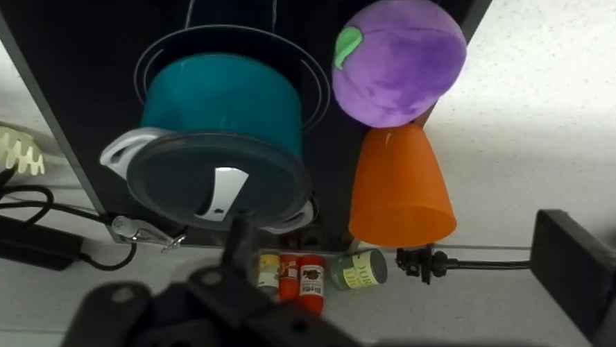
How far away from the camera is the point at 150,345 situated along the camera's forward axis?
0.354 feet

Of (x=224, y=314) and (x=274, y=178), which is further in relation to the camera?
(x=274, y=178)

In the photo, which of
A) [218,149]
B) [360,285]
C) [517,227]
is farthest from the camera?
[360,285]

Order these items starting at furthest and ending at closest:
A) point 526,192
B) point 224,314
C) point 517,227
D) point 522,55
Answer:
1. point 517,227
2. point 526,192
3. point 522,55
4. point 224,314

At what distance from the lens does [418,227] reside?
0.38 m

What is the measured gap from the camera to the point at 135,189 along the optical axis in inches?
12.51

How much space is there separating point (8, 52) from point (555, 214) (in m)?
0.35

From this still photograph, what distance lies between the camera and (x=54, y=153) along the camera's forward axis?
0.45 m

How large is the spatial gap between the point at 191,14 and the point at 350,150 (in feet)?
0.62

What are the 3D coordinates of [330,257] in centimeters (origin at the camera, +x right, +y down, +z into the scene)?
(2.9, 11.0, 67.4)

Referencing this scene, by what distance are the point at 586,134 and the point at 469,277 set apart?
1.093 feet

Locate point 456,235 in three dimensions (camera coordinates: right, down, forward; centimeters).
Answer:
(17.7, 7.4, 61.6)

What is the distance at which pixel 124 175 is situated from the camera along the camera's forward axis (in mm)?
317

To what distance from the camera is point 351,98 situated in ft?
0.95

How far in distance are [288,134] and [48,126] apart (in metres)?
0.22

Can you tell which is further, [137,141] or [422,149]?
[422,149]

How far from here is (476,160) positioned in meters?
0.46

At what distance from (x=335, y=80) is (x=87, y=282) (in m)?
0.51

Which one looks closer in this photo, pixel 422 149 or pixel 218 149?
pixel 218 149

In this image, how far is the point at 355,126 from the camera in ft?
1.34

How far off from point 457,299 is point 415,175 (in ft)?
1.29

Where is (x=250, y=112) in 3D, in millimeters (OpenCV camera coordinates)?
(-35, -37, 304)

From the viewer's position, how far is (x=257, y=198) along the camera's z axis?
31.7 cm
